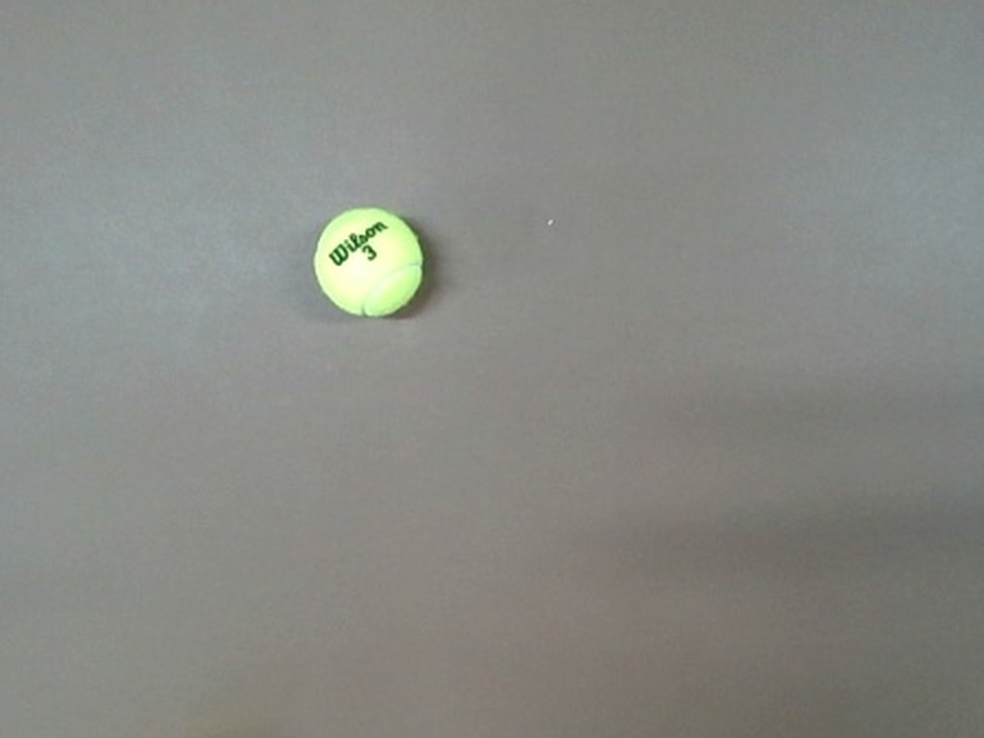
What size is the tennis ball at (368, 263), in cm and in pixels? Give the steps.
True size: about 6.7 cm
Edge pixels: (314, 263), (421, 263)
Size in pixels = 421 - 314 = 107 px
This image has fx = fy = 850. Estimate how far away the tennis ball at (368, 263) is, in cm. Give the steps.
Depth = focal length * true size / size in pixels = 850 * 6.7 / 107 = 53.2 cm
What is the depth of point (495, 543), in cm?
62.0
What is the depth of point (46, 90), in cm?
56.1
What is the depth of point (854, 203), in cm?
56.9
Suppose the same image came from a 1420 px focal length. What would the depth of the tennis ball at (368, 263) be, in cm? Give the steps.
Depth = focal length * true size / size in pixels = 1420 * 6.7 / 107 = 88.9 cm
